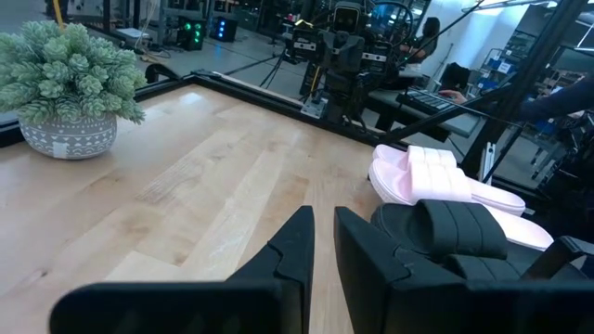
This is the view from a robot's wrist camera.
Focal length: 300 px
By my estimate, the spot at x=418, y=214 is 34.4 centimeters from the camera.
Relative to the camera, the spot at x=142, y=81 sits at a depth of 37.9 centimeters.
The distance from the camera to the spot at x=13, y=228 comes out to 25.7 centimeters.
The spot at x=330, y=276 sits 32.0 centimeters from the camera.
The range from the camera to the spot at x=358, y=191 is 51.1 centimeters.
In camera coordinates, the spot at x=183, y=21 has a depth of 422.6 centimeters.
